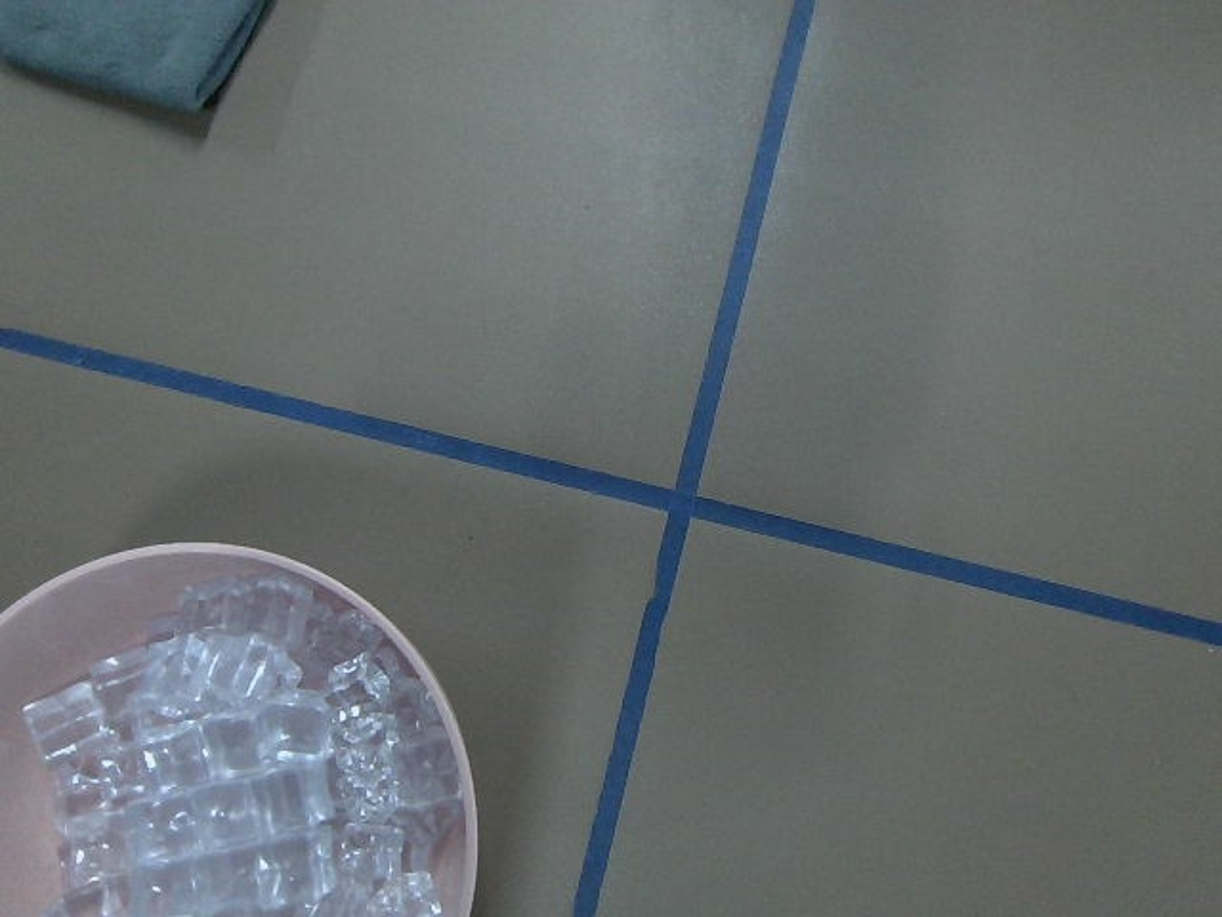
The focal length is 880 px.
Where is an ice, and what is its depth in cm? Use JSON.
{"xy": [65, 717], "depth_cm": 34.4}
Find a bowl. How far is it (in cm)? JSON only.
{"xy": [96, 612], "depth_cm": 33.1}
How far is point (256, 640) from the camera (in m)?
0.336
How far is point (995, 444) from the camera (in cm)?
40.4
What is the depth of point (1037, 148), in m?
0.421
